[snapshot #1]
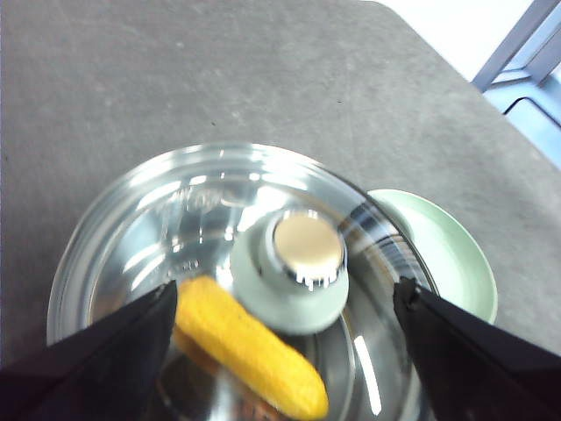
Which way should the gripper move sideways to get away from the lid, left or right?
Right.
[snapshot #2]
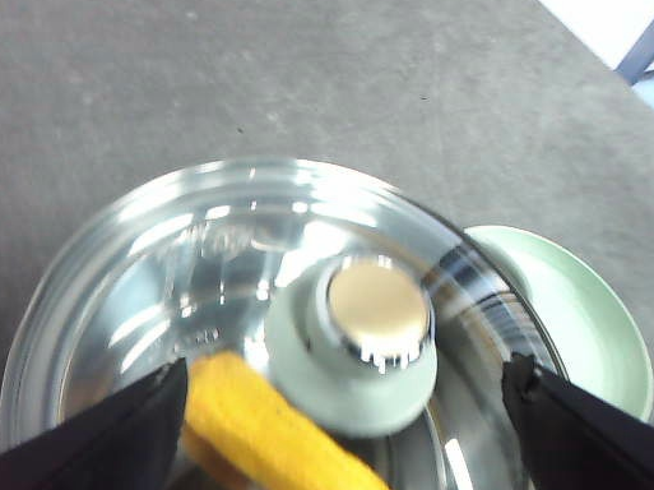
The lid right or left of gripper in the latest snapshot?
Left.
